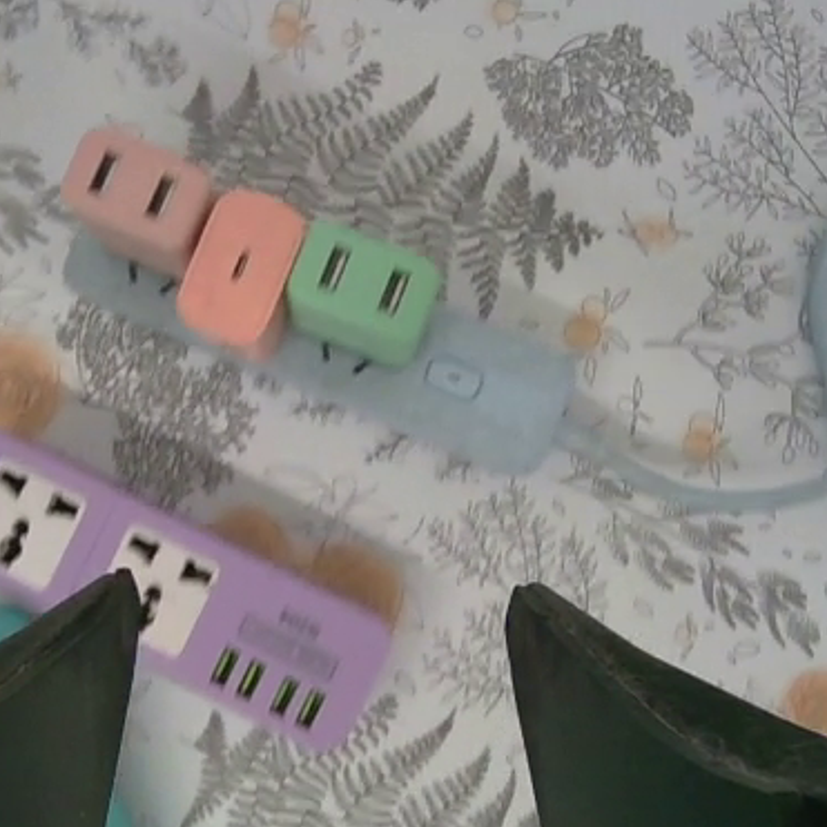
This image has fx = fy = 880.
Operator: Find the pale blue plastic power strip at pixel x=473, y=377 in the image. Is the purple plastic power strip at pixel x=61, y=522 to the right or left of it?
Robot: left
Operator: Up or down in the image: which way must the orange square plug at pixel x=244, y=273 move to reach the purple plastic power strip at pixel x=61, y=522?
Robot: down
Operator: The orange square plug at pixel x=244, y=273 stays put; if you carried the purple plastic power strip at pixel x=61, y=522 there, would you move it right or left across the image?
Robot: right
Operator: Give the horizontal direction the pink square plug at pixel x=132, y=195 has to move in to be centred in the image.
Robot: right
